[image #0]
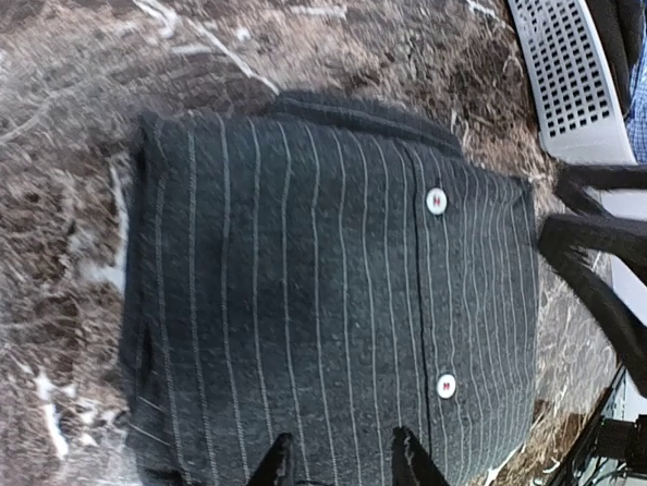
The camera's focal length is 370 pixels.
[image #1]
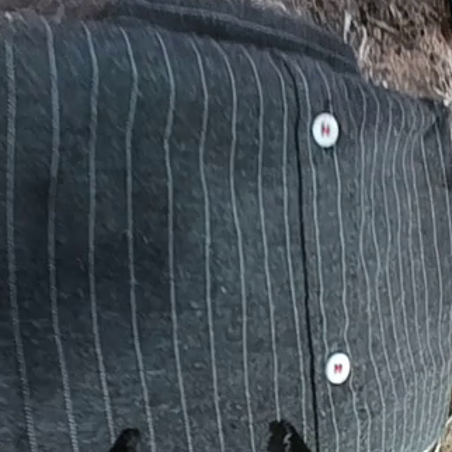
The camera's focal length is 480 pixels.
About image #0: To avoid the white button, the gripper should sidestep left.
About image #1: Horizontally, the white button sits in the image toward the right.
